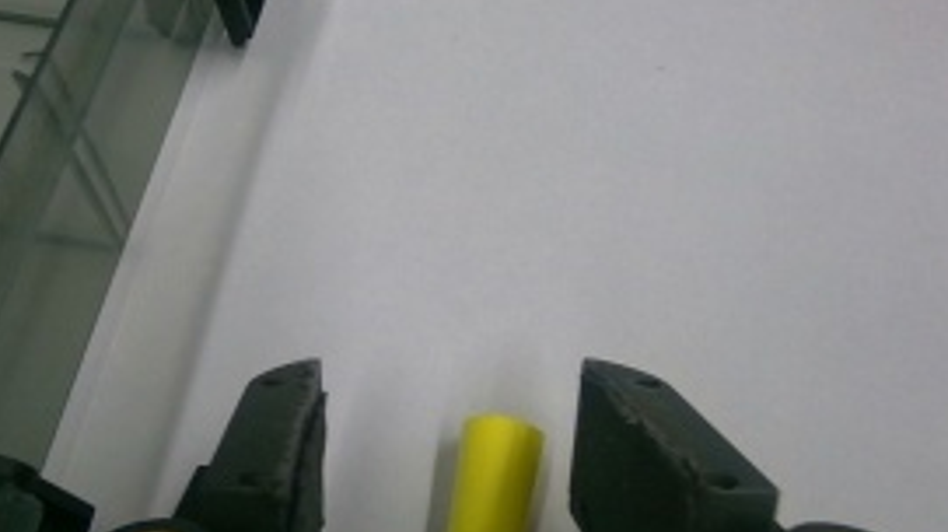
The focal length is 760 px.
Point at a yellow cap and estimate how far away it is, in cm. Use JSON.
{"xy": [494, 456], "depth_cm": 11.1}
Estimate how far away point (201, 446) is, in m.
0.12
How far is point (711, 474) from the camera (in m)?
0.07
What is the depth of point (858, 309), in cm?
13.6
